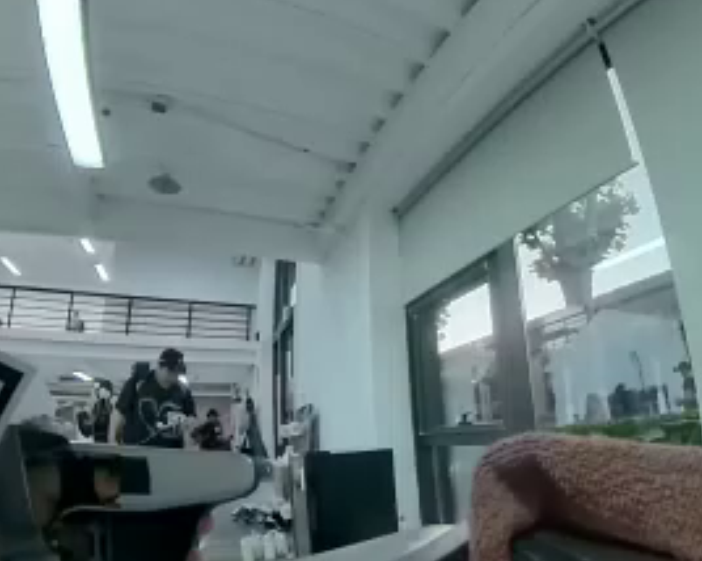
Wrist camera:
### I want to know how far point (449,116) is from point (666,103). [meters] Return JSON.
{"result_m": 1.17}

### How much distance separates the camera from point (402,517) in meters? Return JSON.
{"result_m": 2.13}

### Estimate the camera's range to point (381,486). [meters] Return JSON.
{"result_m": 1.66}

### How much distance separates the camera from point (666,103) in meters? Return JSON.
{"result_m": 0.95}

### Does point (449,116) lie beyond 3 m of the camera? Return JSON.
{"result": false}

### Is point (307,439) less than 9 m away from where the picture was taken? Return JSON.
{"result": true}

### If you measured from the camera, would point (480,252) or point (645,370) be closer? Return JSON.
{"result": "point (645,370)"}

### Determine the distance from point (402,517) to point (307,439). [meters] Return JSON.
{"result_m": 1.77}

